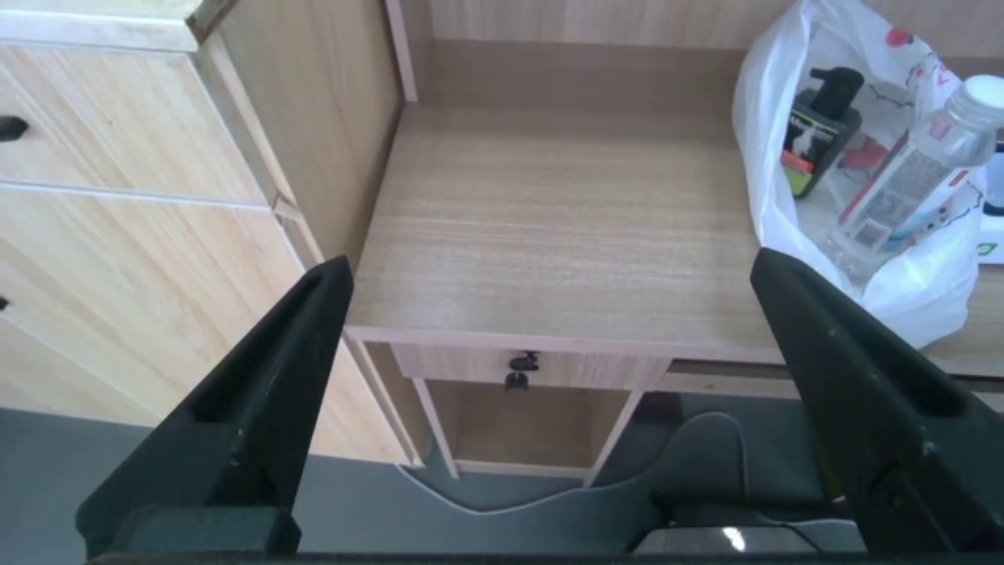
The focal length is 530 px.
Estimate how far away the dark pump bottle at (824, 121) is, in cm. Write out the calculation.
Physical size ≈ 13.2 cm
Opposite edges: (803, 195), (840, 67)
Size in the image = √((840 - 803)² + (195 - 67)²) = 133 px
Distance from the camera = focal length · physical size / size in the image = 530 · 13.2 / 133 = 52.6 cm
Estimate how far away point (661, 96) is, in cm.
67.0
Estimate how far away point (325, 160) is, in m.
0.48
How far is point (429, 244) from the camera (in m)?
0.53
